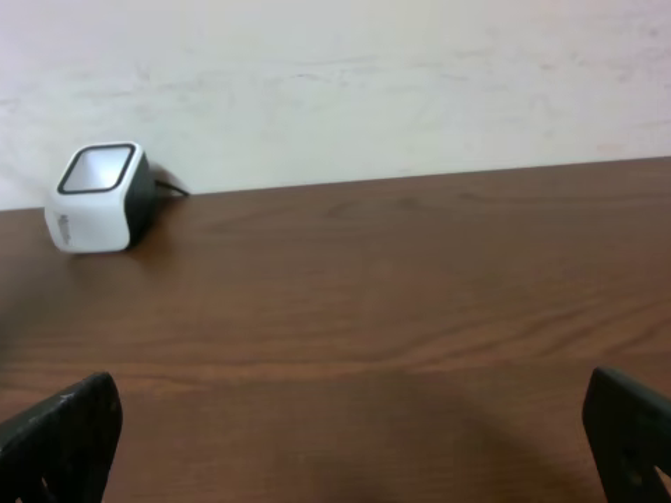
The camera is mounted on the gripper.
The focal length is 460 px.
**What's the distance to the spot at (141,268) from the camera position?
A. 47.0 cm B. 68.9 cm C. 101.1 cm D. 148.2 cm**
A. 47.0 cm

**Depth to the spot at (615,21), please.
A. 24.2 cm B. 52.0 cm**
B. 52.0 cm

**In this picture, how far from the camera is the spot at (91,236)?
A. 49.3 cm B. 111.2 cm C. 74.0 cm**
A. 49.3 cm

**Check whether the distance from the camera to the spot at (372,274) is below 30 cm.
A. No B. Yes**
A. No

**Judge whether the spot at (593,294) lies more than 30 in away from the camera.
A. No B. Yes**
A. No

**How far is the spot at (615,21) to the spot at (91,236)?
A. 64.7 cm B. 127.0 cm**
A. 64.7 cm

